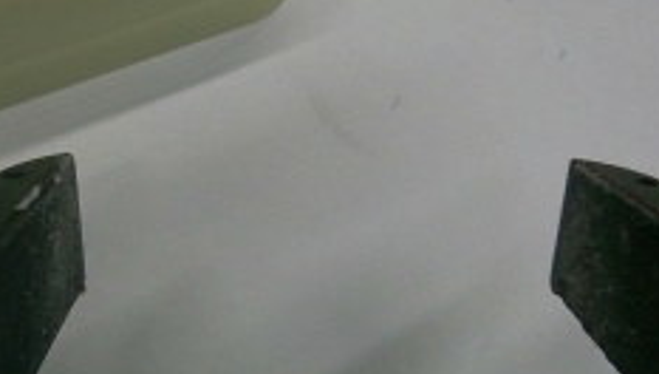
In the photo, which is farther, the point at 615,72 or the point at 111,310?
the point at 615,72

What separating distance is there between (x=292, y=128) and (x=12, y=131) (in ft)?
0.203

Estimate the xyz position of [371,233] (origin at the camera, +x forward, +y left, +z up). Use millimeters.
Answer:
(133, -9, -10)

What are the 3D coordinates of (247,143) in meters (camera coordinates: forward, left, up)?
(0.137, 0.019, 0.010)

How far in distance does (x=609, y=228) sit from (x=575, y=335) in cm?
5.5

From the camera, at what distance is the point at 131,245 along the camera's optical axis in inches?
4.75

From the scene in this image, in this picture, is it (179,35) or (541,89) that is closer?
(179,35)

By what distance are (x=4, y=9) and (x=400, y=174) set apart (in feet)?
0.292

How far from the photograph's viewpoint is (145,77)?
5.46 inches

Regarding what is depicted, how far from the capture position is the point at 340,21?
159 mm

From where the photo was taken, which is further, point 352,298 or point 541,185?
point 541,185

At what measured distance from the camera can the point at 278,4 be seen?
0.507 feet

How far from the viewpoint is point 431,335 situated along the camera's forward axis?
0.414ft

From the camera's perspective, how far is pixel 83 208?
0.122 meters

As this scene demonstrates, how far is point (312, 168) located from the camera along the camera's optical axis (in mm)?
137

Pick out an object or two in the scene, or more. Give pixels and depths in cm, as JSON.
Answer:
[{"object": "pale green soap dish", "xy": [26, 15], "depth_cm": 11.2}]

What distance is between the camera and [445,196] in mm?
141

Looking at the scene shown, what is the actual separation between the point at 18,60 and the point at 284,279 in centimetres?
7.1
